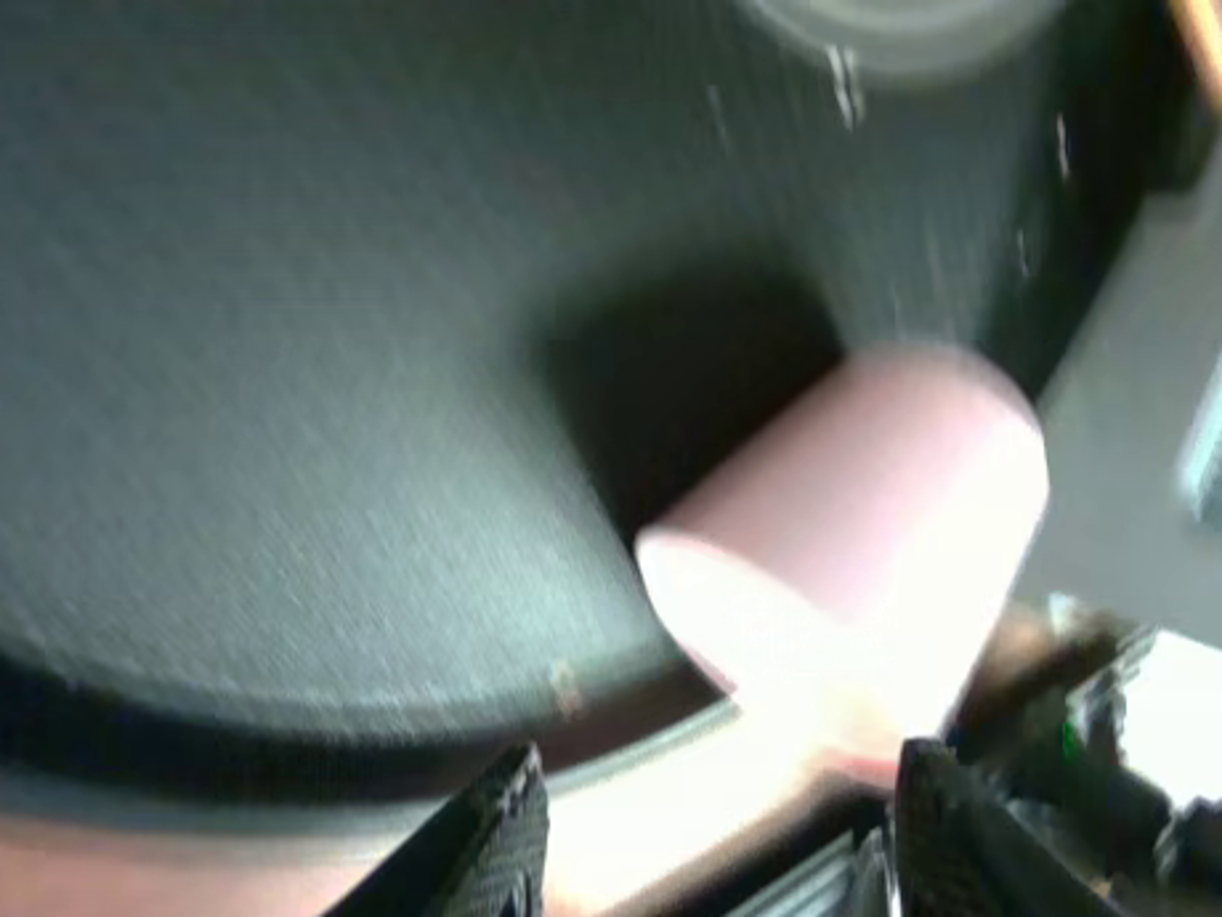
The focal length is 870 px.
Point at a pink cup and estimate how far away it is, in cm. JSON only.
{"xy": [827, 562], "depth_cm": 17.8}
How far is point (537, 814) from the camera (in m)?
0.091
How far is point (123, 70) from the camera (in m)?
0.109
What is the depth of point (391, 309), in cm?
14.5
